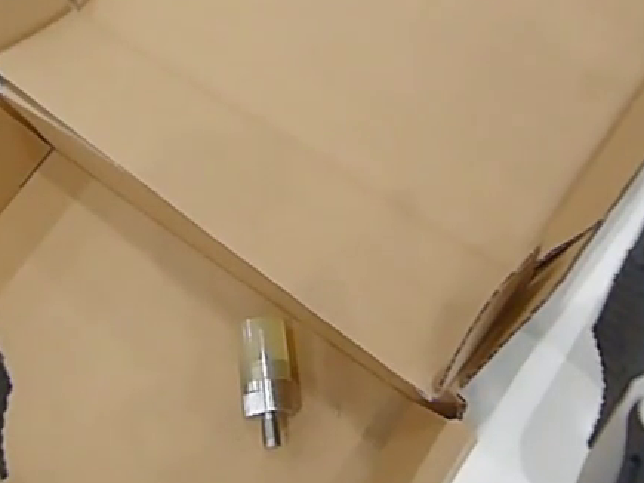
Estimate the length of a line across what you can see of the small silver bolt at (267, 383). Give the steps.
True span ≈ 6.1 cm
Edge pixels: (263, 318), (272, 450)
Span in pixels = √((272 - 263)² + (450 - 318)²) = 132 px
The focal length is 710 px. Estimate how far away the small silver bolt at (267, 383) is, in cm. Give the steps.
Depth = focal length × true span / span in pixels = 710 × 6.1 / 132 = 32.8 cm
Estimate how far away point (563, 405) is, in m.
0.308
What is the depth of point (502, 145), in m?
0.310
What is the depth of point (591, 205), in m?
0.261
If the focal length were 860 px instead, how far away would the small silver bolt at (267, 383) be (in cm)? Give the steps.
Depth = focal length × true span / span in pixels = 860 × 6.1 / 132 = 39.7 cm
